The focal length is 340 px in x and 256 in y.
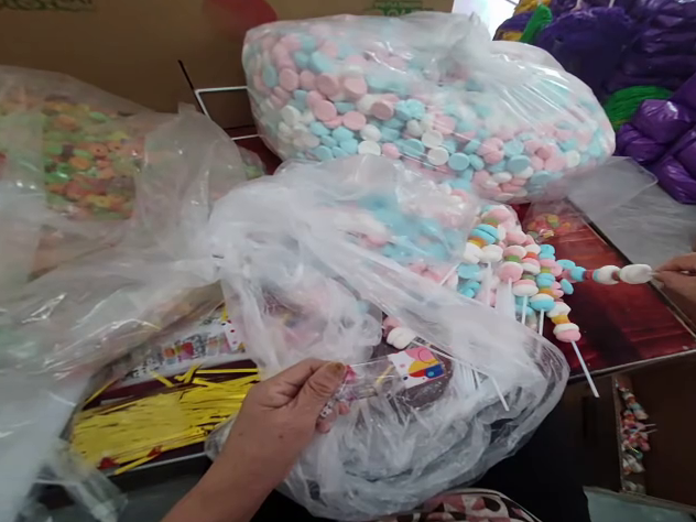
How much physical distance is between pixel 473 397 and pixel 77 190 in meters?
0.552

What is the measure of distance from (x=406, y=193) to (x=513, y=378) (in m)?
0.252

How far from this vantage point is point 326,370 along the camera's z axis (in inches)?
9.94

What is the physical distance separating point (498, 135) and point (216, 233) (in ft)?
1.136

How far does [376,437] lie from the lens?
0.912 ft

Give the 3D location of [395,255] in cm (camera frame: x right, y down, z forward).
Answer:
(5.2, -0.8, 36.5)

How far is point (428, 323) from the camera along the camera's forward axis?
320 millimetres

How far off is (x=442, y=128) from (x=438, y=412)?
0.389m

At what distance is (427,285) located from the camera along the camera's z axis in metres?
0.309

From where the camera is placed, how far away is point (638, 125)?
1.545 m

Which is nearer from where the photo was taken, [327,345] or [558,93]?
[327,345]

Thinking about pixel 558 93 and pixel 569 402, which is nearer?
pixel 558 93

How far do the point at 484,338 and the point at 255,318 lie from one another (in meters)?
0.226

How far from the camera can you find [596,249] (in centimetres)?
44.4

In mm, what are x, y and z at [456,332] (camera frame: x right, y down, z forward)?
(113, 98, 337)

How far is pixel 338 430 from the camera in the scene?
0.931 ft

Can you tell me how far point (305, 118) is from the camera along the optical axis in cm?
43.2

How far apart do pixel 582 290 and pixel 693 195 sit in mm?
1680

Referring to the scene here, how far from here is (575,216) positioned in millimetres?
485

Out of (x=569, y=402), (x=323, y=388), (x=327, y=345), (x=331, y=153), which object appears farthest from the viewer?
(x=569, y=402)

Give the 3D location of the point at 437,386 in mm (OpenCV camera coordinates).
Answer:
(87, 162, 315)

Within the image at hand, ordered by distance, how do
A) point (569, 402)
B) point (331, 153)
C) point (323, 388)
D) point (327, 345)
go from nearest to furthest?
point (323, 388) < point (327, 345) < point (331, 153) < point (569, 402)
